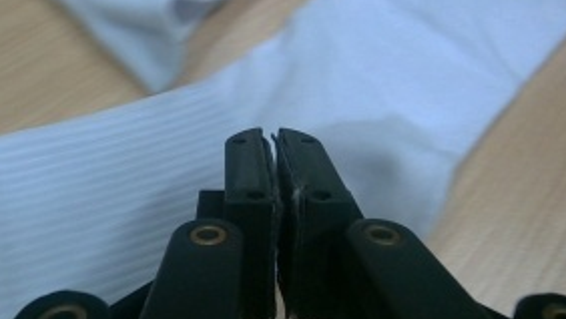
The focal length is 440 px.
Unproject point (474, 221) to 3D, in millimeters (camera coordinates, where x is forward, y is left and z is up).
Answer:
(148, -60, -20)

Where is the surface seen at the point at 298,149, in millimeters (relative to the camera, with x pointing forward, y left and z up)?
(98, -3, 2)

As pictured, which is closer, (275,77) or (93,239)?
(93,239)

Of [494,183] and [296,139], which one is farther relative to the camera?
[494,183]

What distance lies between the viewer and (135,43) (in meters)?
0.14

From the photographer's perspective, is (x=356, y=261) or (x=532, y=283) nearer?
(x=356, y=261)

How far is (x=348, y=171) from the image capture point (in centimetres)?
14.3

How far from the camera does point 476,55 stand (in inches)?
6.79

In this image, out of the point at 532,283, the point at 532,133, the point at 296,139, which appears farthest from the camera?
the point at 532,133

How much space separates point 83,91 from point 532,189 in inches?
6.16

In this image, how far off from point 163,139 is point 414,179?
0.08 metres

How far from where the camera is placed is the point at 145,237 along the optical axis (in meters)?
0.12

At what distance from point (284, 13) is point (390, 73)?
0.157ft

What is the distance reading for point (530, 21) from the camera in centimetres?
18.4

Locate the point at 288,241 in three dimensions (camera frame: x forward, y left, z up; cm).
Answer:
(8.4, -0.1, -1.6)

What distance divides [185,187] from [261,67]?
2.19 inches

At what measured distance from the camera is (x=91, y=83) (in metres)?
0.15

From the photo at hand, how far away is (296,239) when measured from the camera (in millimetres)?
80

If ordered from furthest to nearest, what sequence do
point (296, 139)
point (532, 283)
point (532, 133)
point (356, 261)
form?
point (532, 133), point (532, 283), point (296, 139), point (356, 261)

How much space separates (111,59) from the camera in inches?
5.98

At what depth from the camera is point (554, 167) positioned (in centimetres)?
16.1

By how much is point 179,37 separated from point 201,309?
0.341ft

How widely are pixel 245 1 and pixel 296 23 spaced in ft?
0.07
